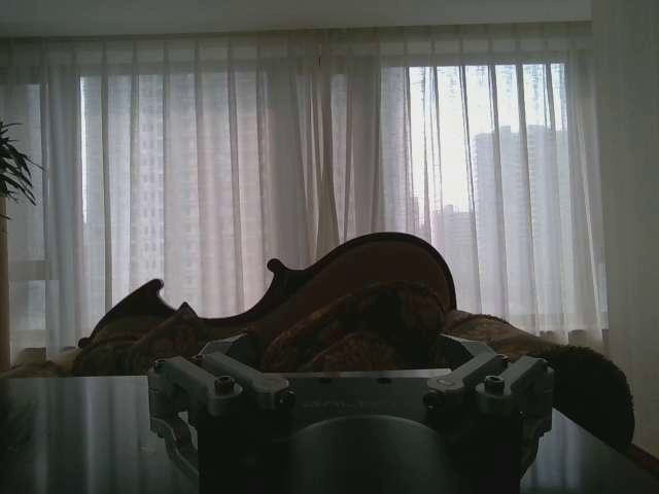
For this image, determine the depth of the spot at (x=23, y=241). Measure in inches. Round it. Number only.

95

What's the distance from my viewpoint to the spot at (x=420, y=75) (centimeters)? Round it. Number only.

246

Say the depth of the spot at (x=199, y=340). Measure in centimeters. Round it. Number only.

148

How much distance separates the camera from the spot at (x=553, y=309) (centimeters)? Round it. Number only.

241

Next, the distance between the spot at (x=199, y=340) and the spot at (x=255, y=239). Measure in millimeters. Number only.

1021

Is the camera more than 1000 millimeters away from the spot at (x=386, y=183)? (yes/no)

yes

